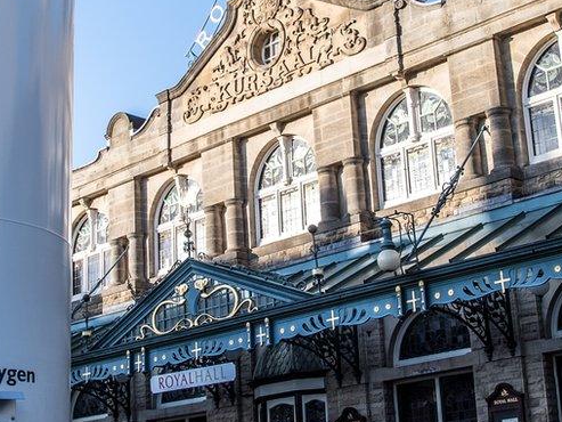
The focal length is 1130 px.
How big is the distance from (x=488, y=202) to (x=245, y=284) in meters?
4.84

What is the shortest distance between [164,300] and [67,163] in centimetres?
1214

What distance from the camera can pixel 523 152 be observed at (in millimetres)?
21422

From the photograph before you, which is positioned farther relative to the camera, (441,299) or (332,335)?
(332,335)

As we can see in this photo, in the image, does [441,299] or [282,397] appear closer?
[441,299]

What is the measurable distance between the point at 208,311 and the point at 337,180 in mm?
4549

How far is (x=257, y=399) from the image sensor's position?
23.4 meters

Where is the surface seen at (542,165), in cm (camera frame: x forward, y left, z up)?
(2096, -485, 84)

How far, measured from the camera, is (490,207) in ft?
69.8

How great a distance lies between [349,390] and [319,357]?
2.83 ft

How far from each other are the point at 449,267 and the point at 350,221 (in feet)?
20.7

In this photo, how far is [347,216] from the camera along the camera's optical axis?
23723mm

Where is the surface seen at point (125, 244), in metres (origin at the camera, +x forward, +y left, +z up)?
(28.92, 3.94, -0.86)

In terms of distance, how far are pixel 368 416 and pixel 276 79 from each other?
8538 mm

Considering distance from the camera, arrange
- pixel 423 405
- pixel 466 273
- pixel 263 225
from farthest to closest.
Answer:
pixel 263 225, pixel 423 405, pixel 466 273

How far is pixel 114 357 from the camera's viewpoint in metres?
22.8

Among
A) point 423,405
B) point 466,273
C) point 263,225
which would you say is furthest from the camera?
point 263,225

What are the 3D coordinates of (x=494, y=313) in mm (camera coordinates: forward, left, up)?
(19492, -3684, -1763)

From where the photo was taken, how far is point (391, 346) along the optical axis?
2140 cm

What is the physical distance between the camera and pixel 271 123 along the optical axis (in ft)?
84.3

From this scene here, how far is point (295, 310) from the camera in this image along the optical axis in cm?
1940

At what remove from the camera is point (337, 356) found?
21732 millimetres

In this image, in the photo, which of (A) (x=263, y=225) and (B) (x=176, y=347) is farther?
(A) (x=263, y=225)
